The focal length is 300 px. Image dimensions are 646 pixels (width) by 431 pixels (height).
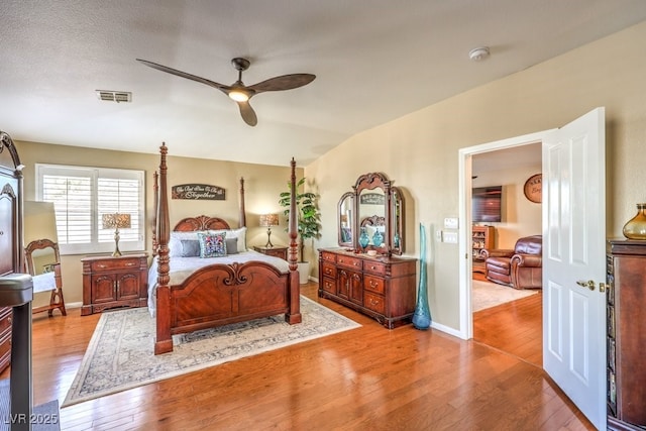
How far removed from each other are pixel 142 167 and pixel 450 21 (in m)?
5.02

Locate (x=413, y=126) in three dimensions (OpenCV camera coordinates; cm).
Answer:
(122, -120, 409)

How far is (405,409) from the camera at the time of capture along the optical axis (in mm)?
2232

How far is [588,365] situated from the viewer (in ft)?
7.00

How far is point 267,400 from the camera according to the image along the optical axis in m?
2.35

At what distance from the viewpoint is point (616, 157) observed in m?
2.29

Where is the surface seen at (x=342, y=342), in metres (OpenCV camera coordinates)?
(0.22, 1.41, 3.38)

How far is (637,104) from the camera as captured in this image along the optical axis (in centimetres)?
222

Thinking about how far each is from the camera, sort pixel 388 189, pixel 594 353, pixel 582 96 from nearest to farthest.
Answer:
pixel 594 353, pixel 582 96, pixel 388 189

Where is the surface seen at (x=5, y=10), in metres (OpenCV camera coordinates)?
(-2.03, -1.31, 1.95)

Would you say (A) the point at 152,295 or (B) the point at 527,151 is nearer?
(A) the point at 152,295

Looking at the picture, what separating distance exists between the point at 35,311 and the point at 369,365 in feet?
14.4

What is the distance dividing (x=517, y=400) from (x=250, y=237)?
4.95 metres

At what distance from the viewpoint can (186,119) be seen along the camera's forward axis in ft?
13.4

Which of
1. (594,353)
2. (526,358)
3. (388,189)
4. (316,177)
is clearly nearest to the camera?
(594,353)

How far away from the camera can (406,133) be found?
420 centimetres

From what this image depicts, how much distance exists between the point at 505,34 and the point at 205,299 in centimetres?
377

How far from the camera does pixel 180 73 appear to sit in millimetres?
2213

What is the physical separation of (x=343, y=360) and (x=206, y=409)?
128cm

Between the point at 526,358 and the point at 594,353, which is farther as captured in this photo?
the point at 526,358

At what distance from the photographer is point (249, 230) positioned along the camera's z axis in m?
6.16

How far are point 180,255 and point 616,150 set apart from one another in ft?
17.5

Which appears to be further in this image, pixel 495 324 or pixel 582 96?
pixel 495 324
